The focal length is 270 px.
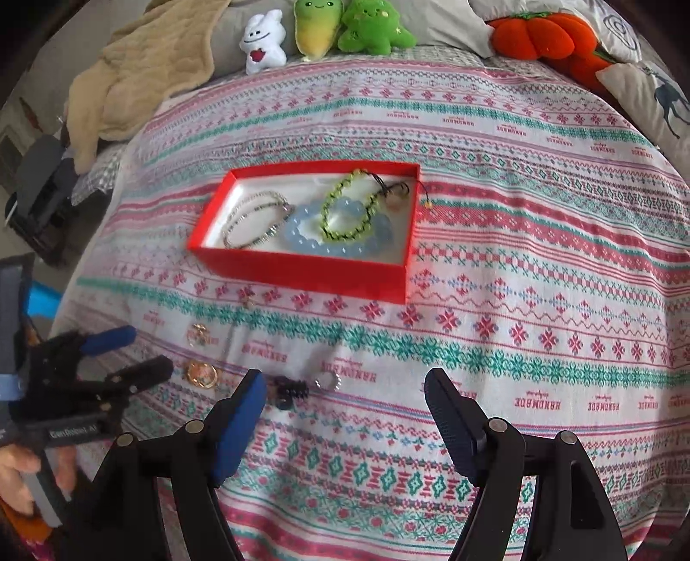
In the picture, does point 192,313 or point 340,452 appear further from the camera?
point 192,313

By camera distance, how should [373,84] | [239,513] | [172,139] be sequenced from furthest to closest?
[172,139]
[373,84]
[239,513]

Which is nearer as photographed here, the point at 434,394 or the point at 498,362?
the point at 434,394

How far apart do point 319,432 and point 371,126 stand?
0.33 m

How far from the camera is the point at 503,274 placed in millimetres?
179

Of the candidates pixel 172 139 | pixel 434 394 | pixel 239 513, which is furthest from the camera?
pixel 172 139

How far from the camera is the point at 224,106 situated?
1.155ft

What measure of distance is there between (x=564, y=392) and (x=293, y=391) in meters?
0.21

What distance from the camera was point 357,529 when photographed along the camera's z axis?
4.97 inches

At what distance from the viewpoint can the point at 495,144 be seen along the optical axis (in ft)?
0.78

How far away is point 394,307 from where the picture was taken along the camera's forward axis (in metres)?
0.20

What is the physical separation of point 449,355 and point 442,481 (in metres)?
0.09

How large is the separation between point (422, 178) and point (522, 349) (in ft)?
0.57

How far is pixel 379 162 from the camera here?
18.3 centimetres

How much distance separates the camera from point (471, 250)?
0.642ft

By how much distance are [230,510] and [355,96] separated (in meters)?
0.47

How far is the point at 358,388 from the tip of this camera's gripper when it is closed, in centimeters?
5.2

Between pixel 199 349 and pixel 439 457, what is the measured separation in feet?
0.71

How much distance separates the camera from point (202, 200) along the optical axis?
28.1cm

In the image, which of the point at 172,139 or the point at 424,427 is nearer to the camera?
the point at 424,427

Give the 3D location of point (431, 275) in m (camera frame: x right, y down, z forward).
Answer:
(0.066, -0.022, 0.198)

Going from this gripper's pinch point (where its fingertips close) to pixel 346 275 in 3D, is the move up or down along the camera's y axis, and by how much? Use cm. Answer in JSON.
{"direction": "up", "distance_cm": 5.5}

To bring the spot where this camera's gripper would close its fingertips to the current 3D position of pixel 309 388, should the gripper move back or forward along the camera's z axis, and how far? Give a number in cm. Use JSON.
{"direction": "forward", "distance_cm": 5.6}

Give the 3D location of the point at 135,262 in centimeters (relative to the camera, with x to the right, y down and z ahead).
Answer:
(-26.5, -5.2, 25.5)

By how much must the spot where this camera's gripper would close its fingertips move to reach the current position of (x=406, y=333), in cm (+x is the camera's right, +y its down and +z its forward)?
(4.2, -1.5, 5.6)

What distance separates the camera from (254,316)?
0.699 feet

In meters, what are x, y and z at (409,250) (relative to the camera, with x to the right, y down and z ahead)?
(0.037, -0.031, 0.149)
